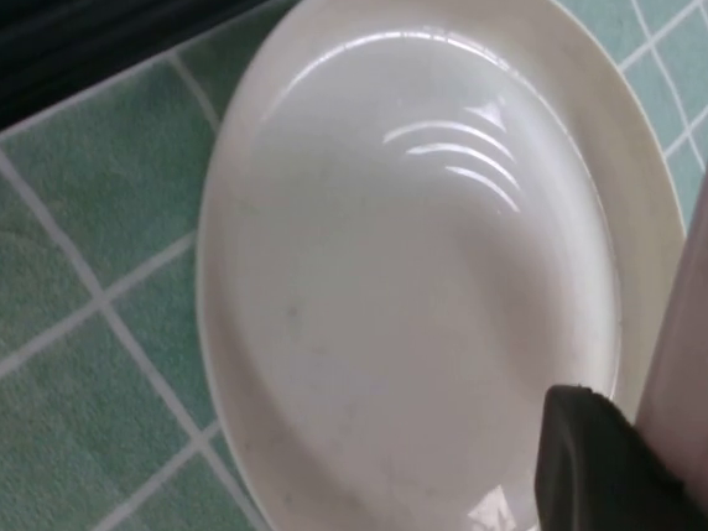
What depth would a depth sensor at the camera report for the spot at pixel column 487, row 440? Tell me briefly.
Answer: Close to 0.219 m.
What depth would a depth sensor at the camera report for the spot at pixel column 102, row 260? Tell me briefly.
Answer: Close to 0.160 m.
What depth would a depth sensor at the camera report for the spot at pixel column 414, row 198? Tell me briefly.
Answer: Close to 0.217 m.
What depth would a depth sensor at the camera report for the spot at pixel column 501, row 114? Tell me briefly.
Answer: Close to 0.241 m.
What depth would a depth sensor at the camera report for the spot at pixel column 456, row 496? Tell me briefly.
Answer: Close to 0.210 m.
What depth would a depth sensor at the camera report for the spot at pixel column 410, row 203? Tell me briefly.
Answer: Close to 0.216 m.
